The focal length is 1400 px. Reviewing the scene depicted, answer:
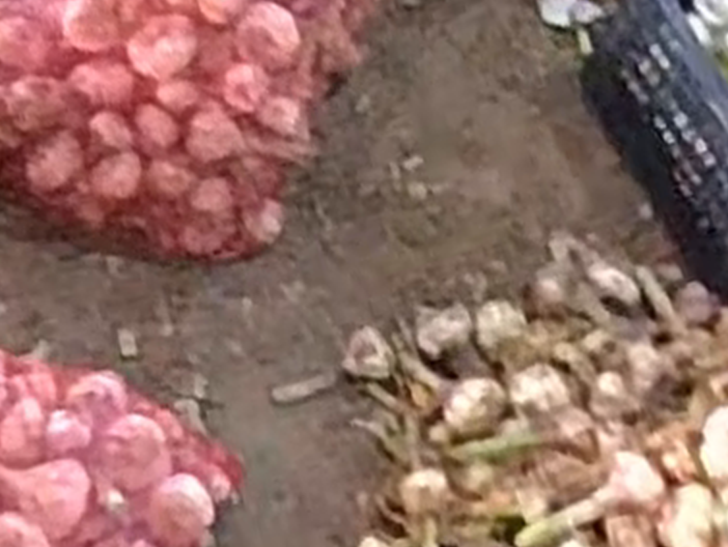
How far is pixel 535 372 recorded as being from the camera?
1363mm

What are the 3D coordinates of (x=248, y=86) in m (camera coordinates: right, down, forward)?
(-0.111, -0.180, 1.326)

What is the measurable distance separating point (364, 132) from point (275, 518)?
0.430 meters

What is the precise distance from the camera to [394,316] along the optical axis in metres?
1.451

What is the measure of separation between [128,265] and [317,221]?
0.206 metres

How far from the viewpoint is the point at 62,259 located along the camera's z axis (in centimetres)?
144.6

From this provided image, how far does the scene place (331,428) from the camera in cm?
139.5

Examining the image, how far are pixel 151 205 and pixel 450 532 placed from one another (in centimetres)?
42.3

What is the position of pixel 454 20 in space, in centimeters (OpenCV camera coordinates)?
(10.5, -29.4, 161.4)

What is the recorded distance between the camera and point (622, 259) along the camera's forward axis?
4.943 feet

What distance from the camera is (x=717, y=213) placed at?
145.7 centimetres

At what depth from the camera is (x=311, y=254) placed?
4.852 ft

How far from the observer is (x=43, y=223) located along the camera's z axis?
1.443 metres

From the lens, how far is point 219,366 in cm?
140.0

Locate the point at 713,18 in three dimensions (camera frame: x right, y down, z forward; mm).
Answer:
(353, -260, 1433)
